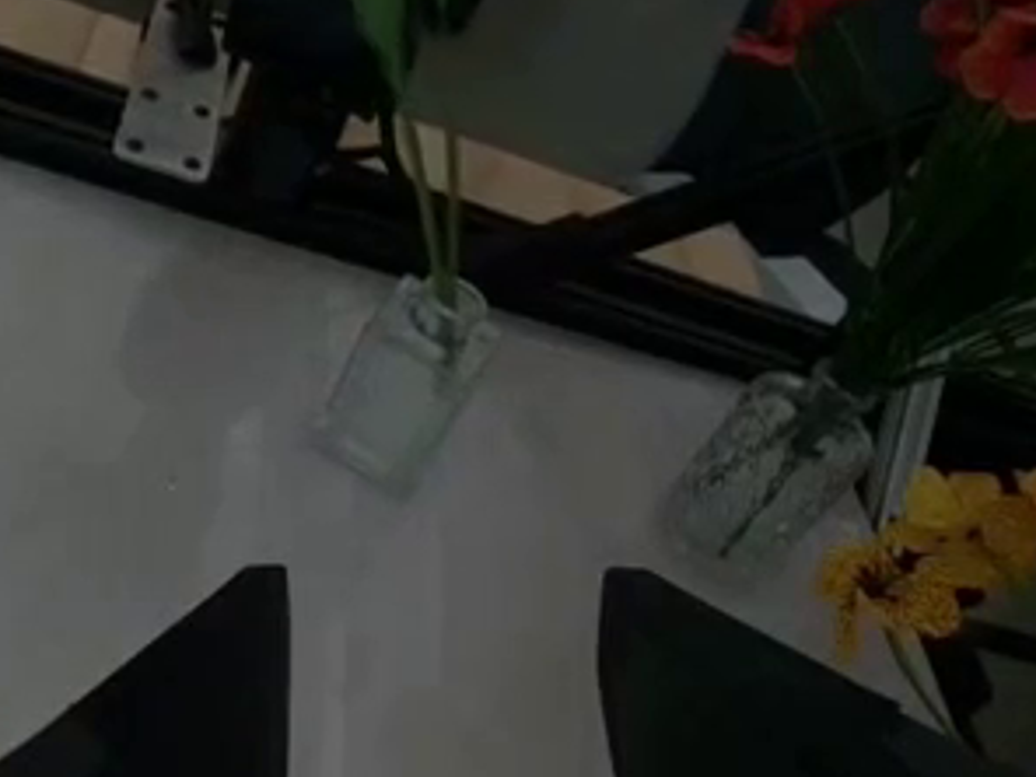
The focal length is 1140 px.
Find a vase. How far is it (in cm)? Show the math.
Pixel: (428, 344)
Edge pixels: (357, 346), (460, 406)
Size in the image = √((460 − 357)² + (406 − 346)²) = 119 px
Physical size ≈ 5.2 cm
Distance from the camera = focal length × physical size ÷ size in the image = 1140 × 5.2 ÷ 119 = 49.8 cm
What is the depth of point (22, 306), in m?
0.51
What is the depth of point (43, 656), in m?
0.40
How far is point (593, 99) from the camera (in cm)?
299.7
